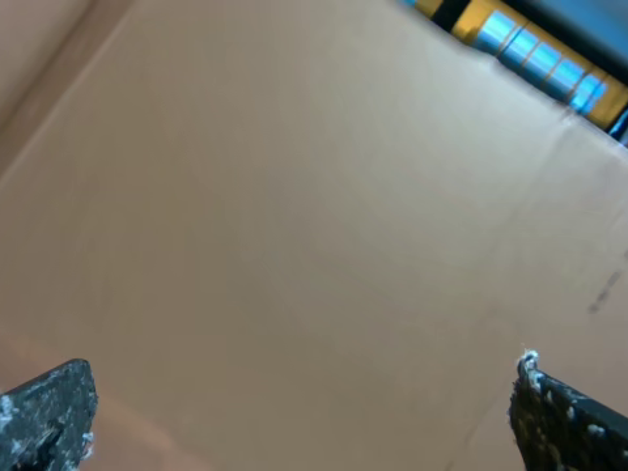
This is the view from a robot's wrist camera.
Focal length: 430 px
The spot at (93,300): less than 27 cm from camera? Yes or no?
no
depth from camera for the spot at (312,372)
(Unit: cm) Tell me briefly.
From the viewpoint of this photo, the spot at (312,372) is 64.6 cm away.
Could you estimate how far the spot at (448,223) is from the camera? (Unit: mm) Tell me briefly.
The estimated depth of the spot at (448,223) from the camera is 662 mm.
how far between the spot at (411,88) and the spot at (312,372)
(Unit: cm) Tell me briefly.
Taking depth into account, the spot at (411,88) and the spot at (312,372) are 46.7 cm apart.
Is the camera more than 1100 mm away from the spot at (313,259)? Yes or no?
no
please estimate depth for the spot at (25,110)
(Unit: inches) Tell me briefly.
The distance between the lens and the spot at (25,110) is 26.0 in.
